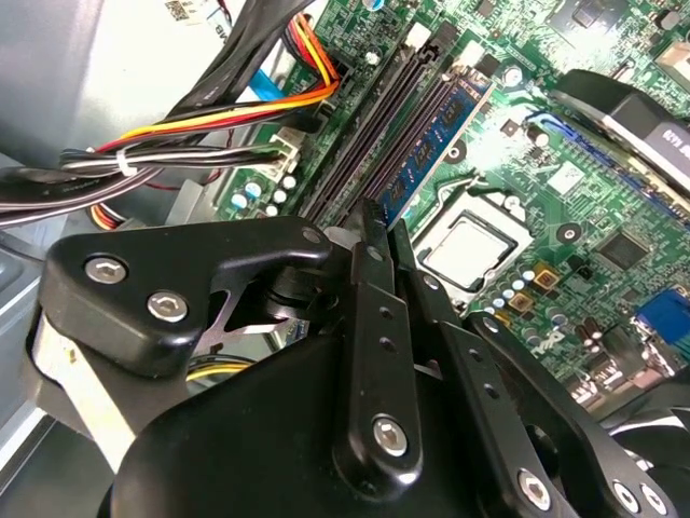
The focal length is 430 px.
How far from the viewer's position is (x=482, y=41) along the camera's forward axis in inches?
6.75

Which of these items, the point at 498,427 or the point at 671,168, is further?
the point at 671,168

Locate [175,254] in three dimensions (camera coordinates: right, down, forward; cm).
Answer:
(-3.4, 0.0, 8.6)

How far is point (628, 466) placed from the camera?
88 mm

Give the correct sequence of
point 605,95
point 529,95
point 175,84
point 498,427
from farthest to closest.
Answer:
point 175,84, point 529,95, point 605,95, point 498,427

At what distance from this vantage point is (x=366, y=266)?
4.61 inches

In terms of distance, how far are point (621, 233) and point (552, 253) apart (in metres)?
0.03

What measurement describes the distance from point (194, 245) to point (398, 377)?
1.98 inches

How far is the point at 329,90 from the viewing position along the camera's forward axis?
6.18 inches

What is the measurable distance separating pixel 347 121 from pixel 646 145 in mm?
113

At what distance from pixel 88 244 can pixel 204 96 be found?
8.0cm

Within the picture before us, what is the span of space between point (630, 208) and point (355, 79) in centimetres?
14.6

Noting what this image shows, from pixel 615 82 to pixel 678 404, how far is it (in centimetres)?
15.1

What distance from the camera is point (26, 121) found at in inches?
8.72

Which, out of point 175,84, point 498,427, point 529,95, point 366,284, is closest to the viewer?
point 498,427

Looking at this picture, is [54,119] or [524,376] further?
[54,119]

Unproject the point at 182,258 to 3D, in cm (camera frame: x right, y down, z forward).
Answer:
(-3.3, 0.1, 8.6)

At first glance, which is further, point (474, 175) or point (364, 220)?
point (474, 175)

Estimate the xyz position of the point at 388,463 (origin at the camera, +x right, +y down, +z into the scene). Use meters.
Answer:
(0.006, 0.030, 0.061)

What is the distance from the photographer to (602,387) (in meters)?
0.26

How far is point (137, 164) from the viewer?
0.15 m

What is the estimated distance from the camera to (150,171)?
16.0cm

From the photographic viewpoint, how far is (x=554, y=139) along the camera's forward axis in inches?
7.49
